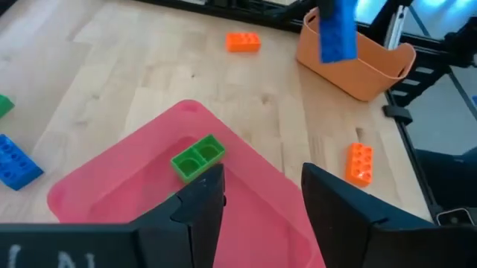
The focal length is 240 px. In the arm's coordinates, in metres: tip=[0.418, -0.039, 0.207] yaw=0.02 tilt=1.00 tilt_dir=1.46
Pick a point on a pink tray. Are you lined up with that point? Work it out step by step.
Pink tray: pixel (150, 187)
Where the gripper would land if lowered vertically: (212, 259)
Error right in the image: about -0.084 m
Error up in the image: about 0.078 m
Image right, in the arm's axes = (cos(yaw), sin(yaw)) = (cos(0.02), sin(0.02)) = (1.000, 0.020)
Image up, in the arm's axes = (-sin(yaw), cos(yaw)) = (-0.020, 1.000)
Move = error right * image right + error up * image up = -0.084 * (1.000, 0.020) + 0.078 * (-0.020, 1.000) = (-0.086, 0.076) m
Target = tip + move = (0.418, -0.039) + (-0.086, 0.076) = (0.332, 0.037) m
Length of the move = sqrt((-0.086)^2 + 0.076^2) = 0.115 m
Lined up (within 0.02 m)? 0.115 >= 0.02, so no
